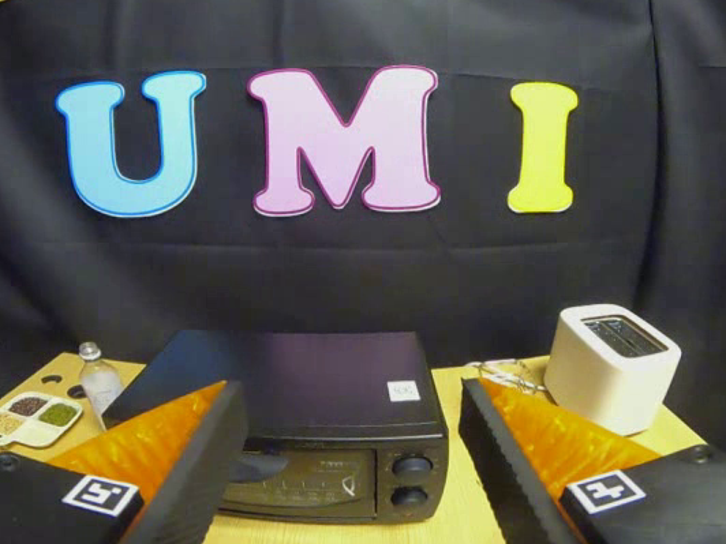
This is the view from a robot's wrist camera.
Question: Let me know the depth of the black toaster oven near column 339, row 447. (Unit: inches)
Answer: Around 14.4 in

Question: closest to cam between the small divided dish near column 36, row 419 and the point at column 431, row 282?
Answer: The small divided dish near column 36, row 419

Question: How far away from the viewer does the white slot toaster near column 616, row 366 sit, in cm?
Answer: Around 49.6 cm

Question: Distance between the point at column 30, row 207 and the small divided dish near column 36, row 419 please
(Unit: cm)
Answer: Around 53.0 cm

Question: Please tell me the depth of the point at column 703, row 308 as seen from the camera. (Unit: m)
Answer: Around 0.900 m

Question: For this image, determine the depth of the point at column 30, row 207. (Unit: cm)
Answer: Around 76.9 cm

